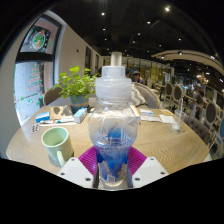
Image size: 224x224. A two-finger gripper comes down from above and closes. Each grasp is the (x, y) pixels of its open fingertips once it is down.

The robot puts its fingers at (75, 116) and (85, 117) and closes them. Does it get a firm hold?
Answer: Yes

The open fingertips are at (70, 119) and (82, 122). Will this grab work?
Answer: No

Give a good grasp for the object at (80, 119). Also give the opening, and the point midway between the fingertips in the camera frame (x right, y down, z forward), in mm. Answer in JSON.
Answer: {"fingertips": [[71, 119], [86, 117]], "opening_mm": 89, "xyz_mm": [-184, 39, 461]}

